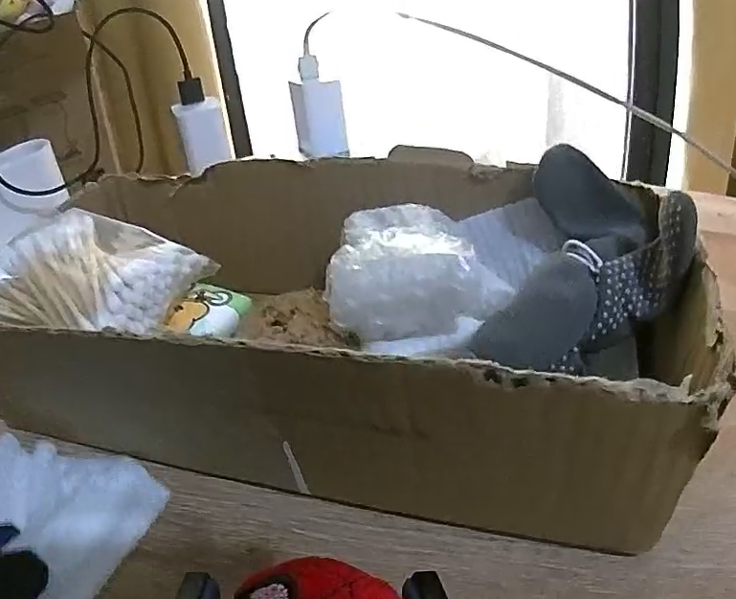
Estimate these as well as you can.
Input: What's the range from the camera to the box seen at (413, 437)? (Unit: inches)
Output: 6 in
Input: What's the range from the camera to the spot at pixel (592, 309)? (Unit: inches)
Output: 7 in
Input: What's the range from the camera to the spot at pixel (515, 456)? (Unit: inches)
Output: 5 in
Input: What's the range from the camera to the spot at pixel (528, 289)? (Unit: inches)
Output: 7 in
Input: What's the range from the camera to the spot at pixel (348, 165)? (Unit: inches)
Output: 10 in
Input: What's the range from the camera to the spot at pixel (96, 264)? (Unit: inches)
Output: 8 in
